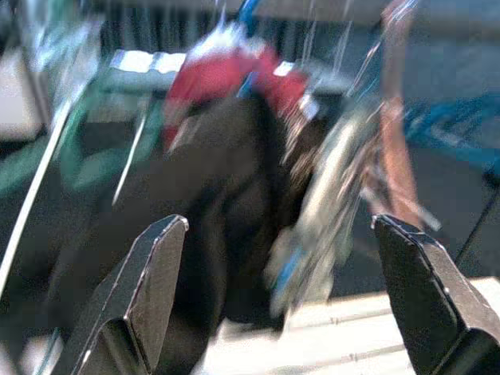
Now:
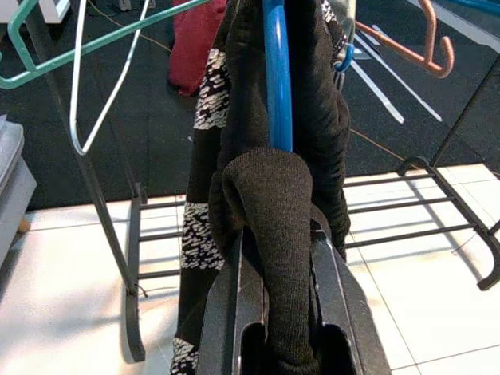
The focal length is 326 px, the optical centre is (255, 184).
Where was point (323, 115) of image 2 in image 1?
moved
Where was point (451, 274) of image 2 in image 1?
out of view
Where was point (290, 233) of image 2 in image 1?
moved
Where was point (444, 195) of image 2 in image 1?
hidden
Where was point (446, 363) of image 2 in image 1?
out of view
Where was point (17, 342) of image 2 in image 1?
out of view
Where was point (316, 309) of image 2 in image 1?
on the gripper
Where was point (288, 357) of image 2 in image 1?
moved
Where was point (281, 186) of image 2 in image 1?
moved
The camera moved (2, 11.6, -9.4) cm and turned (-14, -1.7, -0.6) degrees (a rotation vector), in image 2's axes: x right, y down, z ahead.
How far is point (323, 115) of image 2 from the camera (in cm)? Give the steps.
Match in image 1: it moved, so can't triangulate
Estimated depth ~ 12.8 cm
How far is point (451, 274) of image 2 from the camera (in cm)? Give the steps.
Match in image 1: out of view, so can't triangulate
Estimated depth ~ 103.6 cm
